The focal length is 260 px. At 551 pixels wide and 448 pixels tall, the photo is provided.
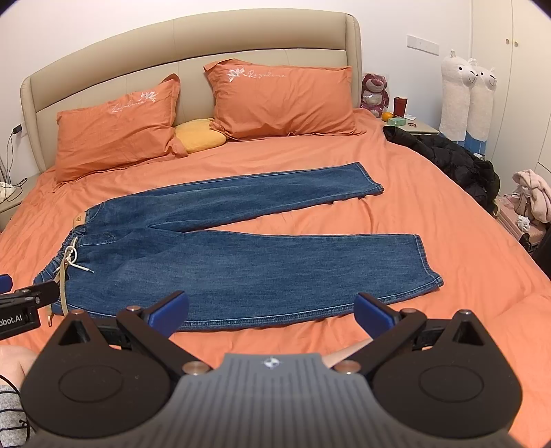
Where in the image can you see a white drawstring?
(71, 255)

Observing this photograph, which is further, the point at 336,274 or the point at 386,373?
the point at 336,274

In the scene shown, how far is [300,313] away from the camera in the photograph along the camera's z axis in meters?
0.446

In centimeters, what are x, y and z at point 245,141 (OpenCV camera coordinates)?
(-14.4, -39.4, 105.8)

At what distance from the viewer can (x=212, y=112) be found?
45.25 inches

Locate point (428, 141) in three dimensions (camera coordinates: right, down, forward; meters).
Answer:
(0.821, -0.506, 1.179)

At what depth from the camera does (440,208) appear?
681 mm

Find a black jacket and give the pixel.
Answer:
(444,155)

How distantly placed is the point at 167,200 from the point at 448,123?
1770 mm

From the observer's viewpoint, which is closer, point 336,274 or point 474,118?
point 336,274

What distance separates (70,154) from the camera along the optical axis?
0.852 metres

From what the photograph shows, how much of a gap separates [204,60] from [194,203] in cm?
84.9

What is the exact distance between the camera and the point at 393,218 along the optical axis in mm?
656

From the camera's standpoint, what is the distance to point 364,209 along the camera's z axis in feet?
2.233

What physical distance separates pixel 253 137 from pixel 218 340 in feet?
2.985

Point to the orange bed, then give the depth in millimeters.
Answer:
(448, 221), 637 millimeters

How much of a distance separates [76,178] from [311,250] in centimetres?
110.8

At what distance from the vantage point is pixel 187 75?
40.80 inches

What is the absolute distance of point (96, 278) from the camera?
460mm

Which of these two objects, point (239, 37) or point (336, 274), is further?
point (239, 37)
